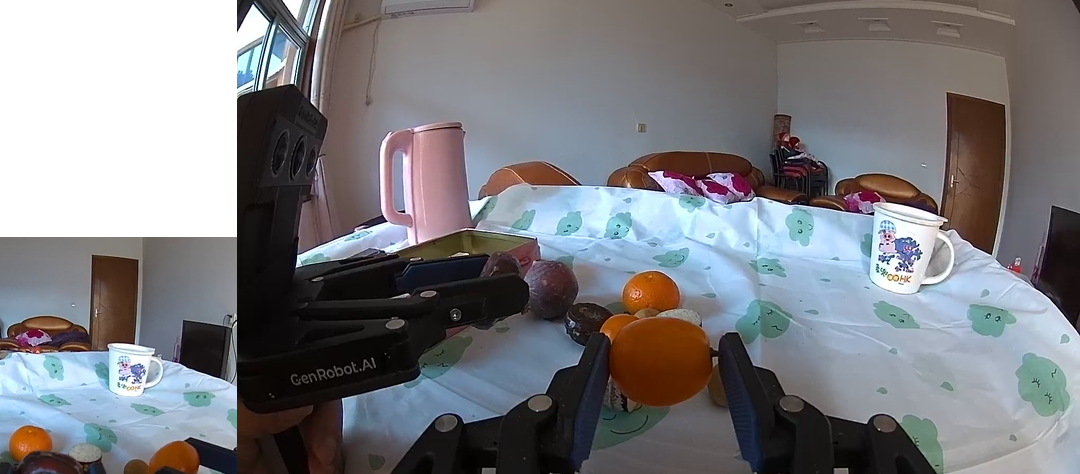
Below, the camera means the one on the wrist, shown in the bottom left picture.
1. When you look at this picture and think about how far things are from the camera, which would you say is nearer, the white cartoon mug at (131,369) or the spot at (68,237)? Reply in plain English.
The white cartoon mug at (131,369) is closer.
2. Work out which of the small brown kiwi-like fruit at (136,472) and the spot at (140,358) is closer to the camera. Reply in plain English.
The small brown kiwi-like fruit at (136,472) is closest.
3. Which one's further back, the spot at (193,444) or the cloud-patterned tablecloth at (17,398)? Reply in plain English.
The cloud-patterned tablecloth at (17,398) sits farther back.
